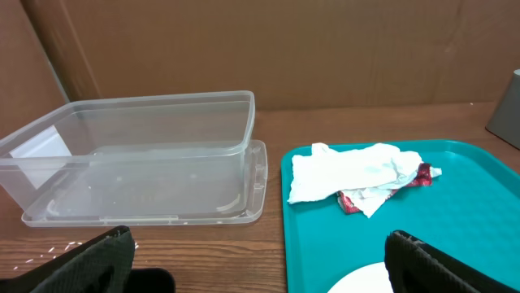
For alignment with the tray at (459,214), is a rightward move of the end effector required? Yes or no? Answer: yes
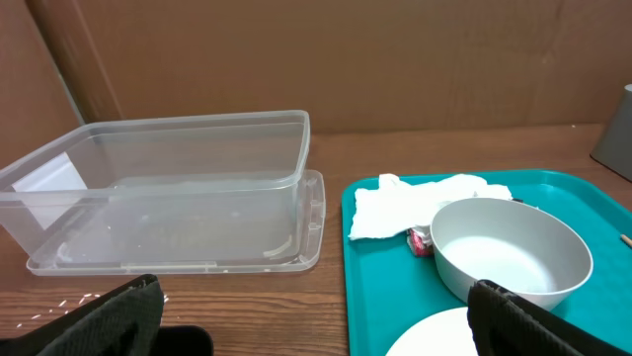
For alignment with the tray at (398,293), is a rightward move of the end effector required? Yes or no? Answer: yes
